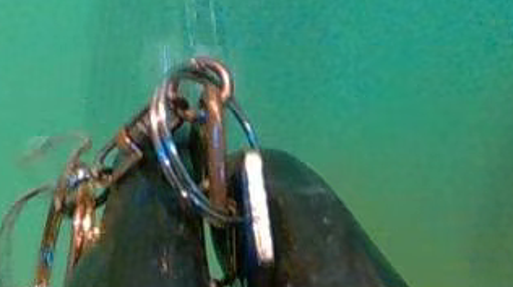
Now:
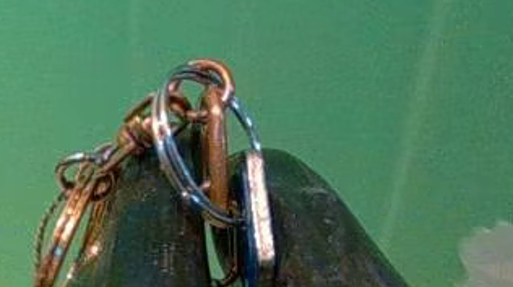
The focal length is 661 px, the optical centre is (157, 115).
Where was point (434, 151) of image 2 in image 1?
out of view
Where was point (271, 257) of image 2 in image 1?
on the gripper
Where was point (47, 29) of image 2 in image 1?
out of view
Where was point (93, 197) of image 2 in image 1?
on the gripper
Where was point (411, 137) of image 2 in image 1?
out of view
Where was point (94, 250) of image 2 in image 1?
on the gripper
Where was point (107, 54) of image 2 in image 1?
out of view
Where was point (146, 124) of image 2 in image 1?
moved
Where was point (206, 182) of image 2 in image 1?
on the gripper
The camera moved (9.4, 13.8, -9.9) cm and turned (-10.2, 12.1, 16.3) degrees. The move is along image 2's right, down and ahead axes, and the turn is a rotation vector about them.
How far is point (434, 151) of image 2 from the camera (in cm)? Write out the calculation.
In image 1: out of view, so can't triangulate
Depth by eye ≈ 29.3 cm
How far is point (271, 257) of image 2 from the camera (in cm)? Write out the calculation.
In image 1: it moves with the camera, so can't triangulate
Depth by eye ≈ 7.3 cm
